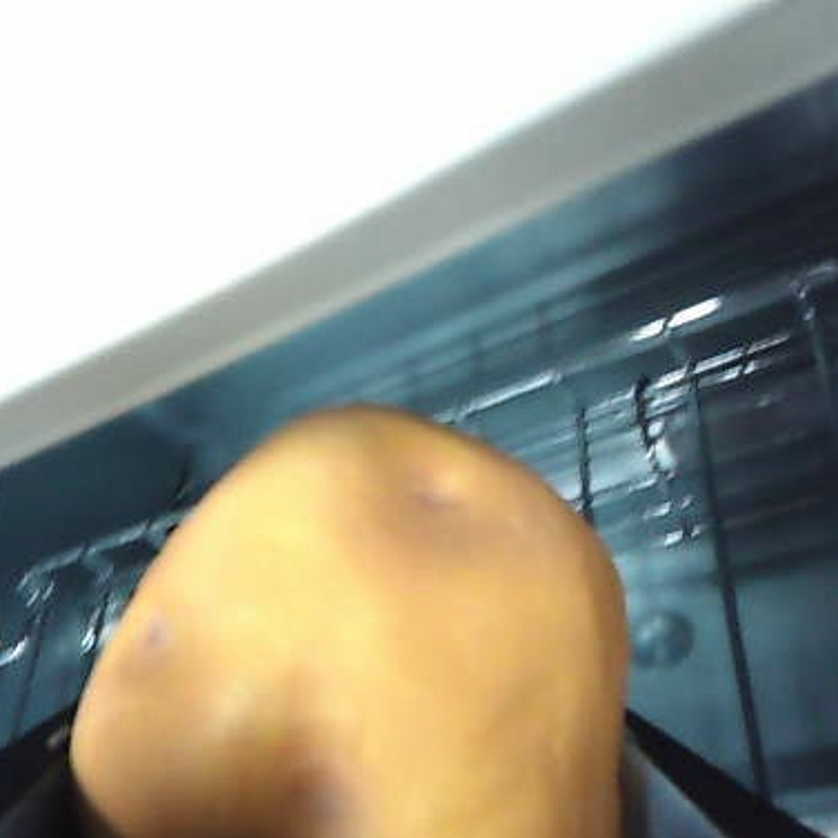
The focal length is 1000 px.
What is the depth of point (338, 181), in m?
0.070
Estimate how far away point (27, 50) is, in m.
0.107
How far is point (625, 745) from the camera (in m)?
0.116
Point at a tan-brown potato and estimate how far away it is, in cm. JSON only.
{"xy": [343, 750], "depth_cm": 8.9}
